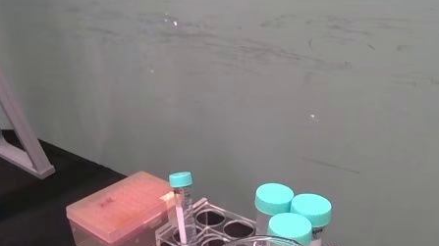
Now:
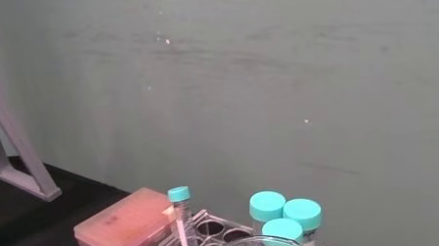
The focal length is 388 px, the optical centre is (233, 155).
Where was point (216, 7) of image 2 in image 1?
out of view
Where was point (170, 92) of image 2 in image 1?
[173, 76]
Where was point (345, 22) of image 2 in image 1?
[361, 15]
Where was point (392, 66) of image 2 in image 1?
[406, 65]
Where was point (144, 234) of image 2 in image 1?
[140, 220]
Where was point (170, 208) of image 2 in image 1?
[169, 194]
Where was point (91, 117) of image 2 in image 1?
[90, 96]
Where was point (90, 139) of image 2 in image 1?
[87, 119]
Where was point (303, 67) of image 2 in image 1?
[314, 59]
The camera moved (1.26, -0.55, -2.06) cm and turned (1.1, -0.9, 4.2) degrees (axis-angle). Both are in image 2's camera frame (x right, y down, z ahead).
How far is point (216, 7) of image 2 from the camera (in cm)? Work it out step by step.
In image 1: out of view, so can't triangulate
Depth ≈ 73.2 cm
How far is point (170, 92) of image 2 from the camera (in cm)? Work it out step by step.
In image 1: (173, 76)
Lens distortion: small
Without the rotation = (173, 76) rotated by (-1.1, 0.9, -4.2) degrees = (174, 88)
Disparity in x = 174 - 170 = 4 px, too small to triangulate
Depth ≈ 89.0 cm
